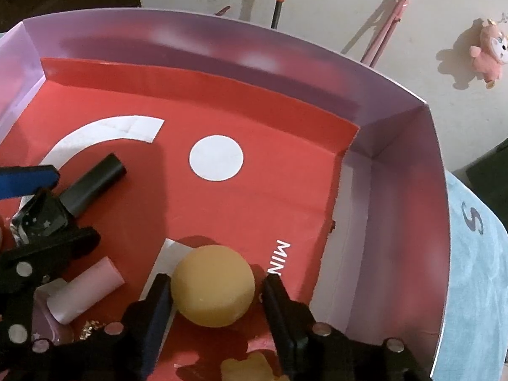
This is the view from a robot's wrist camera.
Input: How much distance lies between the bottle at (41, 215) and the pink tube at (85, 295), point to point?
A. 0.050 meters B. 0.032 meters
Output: A
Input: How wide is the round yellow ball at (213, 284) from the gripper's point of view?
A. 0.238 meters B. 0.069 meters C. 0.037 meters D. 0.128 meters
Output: C
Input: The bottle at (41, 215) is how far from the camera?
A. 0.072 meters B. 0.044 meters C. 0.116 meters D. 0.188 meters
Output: C
